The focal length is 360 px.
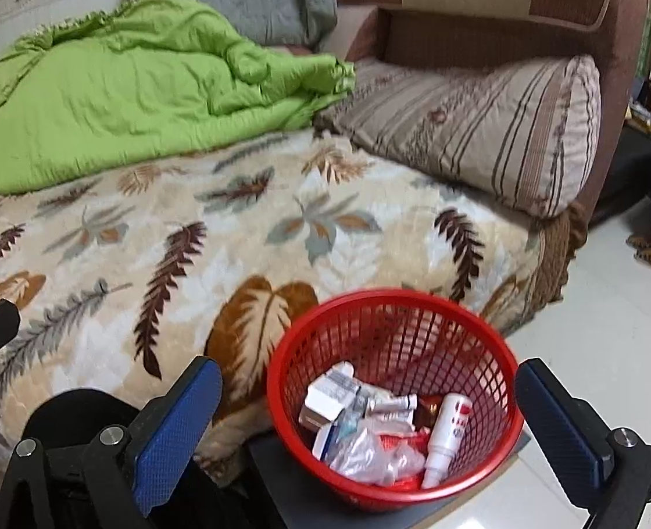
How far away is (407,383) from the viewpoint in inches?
15.52

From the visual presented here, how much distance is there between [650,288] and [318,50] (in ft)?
4.924

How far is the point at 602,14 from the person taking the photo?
1.150 ft

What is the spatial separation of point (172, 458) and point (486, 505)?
2.146 ft

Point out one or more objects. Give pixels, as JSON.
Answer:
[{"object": "round red plastic mesh basket", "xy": [395, 320]}]

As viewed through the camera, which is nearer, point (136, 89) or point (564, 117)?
point (564, 117)

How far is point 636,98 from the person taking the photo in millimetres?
1627

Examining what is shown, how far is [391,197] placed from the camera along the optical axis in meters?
0.518

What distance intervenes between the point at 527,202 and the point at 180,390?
50.3 centimetres

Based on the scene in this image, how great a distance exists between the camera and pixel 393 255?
0.413 meters

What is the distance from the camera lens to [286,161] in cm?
63.9

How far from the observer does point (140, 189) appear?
1.840ft

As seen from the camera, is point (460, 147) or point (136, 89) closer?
point (460, 147)

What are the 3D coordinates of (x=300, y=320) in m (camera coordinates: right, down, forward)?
(-0.023, 0.049, 0.314)

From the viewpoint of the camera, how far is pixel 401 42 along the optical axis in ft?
2.889

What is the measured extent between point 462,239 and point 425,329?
157 millimetres

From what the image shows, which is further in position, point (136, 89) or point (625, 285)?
point (625, 285)

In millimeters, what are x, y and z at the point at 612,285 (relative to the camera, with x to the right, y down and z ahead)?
(1019, 83, 972)
